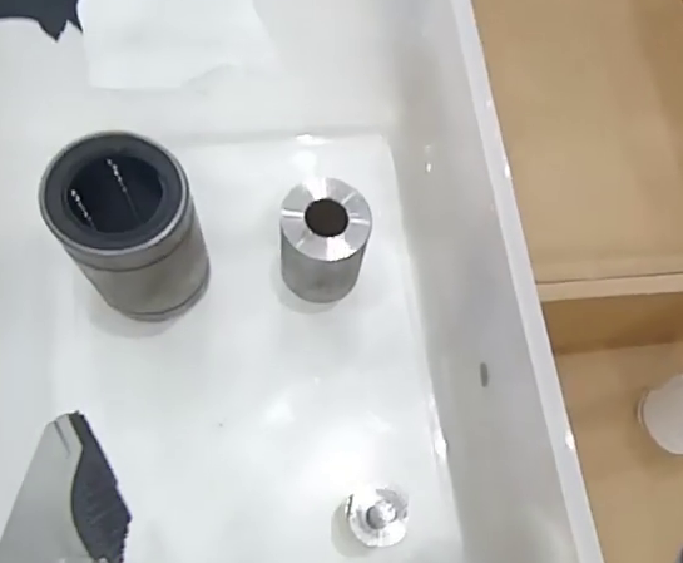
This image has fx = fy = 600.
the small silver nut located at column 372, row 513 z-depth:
21.5 centimeters.
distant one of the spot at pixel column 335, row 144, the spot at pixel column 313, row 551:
The spot at pixel column 335, row 144.
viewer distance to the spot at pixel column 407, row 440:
27.6 centimeters.
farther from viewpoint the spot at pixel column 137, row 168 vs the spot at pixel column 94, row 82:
The spot at pixel column 94, row 82.
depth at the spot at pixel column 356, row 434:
27.6 centimeters.
